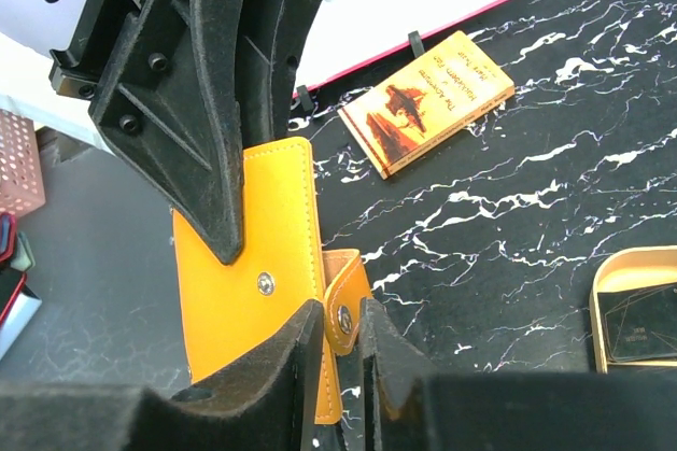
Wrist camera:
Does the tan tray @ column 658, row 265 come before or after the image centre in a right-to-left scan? Before.
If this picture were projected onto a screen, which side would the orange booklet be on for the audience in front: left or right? Right.
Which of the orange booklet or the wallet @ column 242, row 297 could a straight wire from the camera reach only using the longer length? The orange booklet.
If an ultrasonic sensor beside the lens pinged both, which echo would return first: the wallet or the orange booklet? The wallet.
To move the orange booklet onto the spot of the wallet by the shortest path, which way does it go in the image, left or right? Left.
